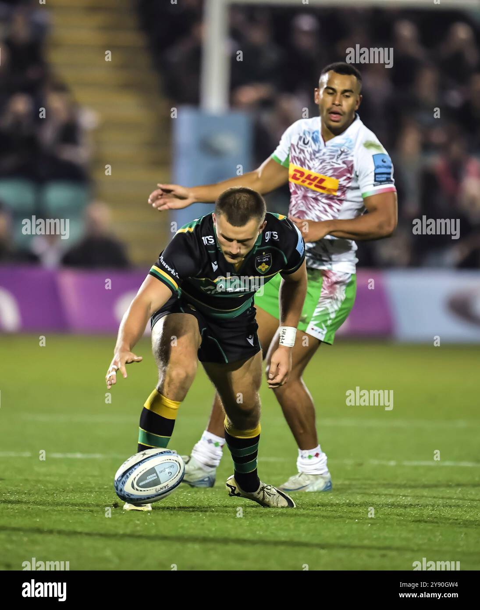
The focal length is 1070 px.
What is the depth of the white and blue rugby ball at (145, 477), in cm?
510.5
